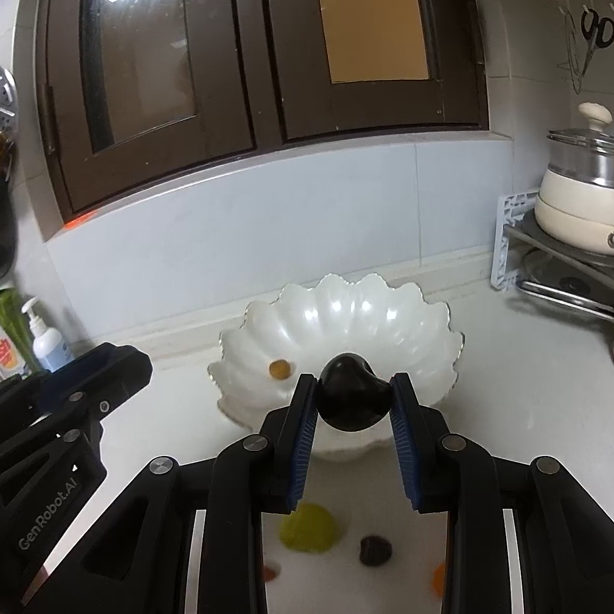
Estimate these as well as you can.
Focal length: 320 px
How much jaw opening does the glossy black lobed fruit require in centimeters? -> 2.9 centimeters.
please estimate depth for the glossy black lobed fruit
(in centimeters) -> 10.8 centimeters.
